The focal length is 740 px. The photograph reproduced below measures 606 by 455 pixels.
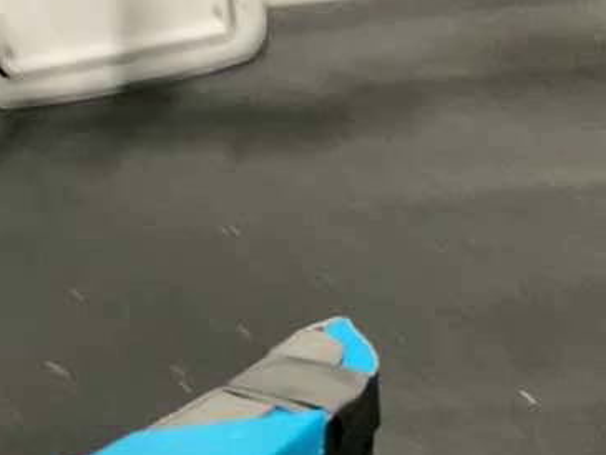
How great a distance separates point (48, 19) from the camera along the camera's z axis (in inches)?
24.09

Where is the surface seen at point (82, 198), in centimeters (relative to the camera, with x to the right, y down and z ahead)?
(-14.1, -1.9, 46.5)

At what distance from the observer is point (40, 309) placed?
357 millimetres

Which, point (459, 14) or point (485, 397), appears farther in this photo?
point (459, 14)

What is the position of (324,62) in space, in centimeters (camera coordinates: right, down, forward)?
(1.8, -14.3, 65.7)

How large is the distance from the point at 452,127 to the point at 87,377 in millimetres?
306

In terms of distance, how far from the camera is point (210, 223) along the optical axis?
16.58 inches

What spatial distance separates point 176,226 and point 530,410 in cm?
22.2

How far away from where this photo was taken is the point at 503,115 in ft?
1.700

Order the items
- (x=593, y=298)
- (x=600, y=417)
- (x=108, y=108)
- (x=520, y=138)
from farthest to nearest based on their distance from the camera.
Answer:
(x=108, y=108) → (x=520, y=138) → (x=593, y=298) → (x=600, y=417)

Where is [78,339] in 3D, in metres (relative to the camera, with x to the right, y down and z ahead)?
(-0.103, 0.052, 0.332)

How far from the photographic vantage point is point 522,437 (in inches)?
10.38

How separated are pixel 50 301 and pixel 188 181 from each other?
0.139 metres

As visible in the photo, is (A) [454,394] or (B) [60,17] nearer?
(A) [454,394]

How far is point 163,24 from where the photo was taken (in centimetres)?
65.0

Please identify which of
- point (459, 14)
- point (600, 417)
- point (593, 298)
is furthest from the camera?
point (459, 14)

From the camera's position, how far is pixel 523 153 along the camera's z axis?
0.462m

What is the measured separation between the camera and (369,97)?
574 millimetres

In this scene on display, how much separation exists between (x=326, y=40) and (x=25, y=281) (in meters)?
0.427

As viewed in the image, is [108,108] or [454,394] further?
[108,108]

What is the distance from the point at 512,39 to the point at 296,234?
35.3 centimetres

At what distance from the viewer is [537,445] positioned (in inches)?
10.25

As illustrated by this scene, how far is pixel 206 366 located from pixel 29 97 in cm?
40.8
